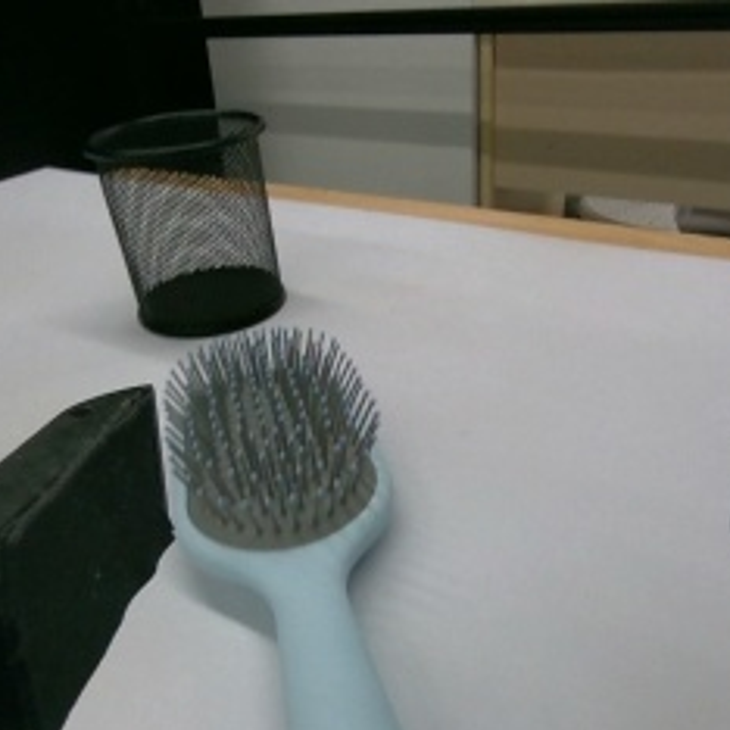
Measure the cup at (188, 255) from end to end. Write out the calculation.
Physical span ≈ 12.6 cm
Edge pixels: (171, 113), (199, 336)
Span in the image = √((199 − 171)² + (336 − 113)²) = 225 px
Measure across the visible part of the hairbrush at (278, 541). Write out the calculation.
Physical span ≈ 5.9 cm
Edge pixels: (182, 547), (378, 536)
Span in the image = √((378 − 182)² + (547 − 536)²) = 196 px
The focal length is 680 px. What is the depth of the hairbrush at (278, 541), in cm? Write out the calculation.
Distance = focal length × physical span / span in the image = 680 × 5.9 / 196 = 20.5 cm
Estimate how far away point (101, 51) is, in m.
1.189
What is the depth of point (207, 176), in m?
0.319
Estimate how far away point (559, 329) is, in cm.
34.1
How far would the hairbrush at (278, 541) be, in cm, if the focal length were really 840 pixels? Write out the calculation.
Distance = focal length × physical span / span in the image = 840 × 5.9 / 196 = 25.3 cm
